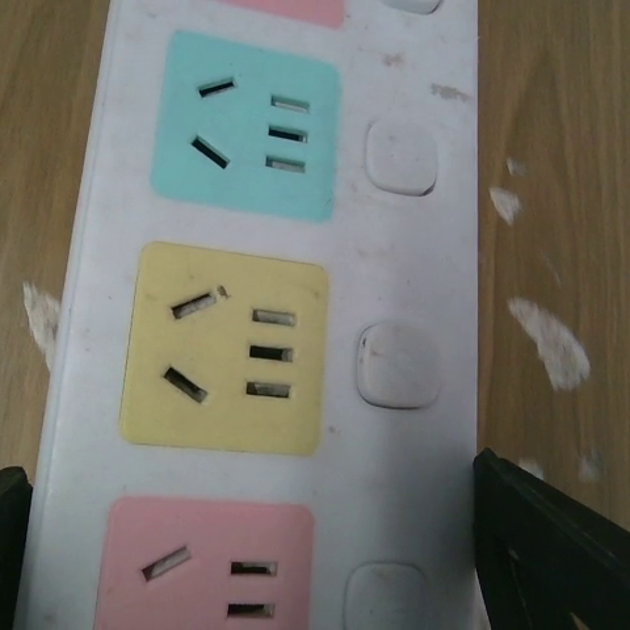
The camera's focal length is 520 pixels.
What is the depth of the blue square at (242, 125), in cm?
9.8
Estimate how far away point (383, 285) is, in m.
0.096
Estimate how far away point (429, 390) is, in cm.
9.4
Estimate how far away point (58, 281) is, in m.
0.117
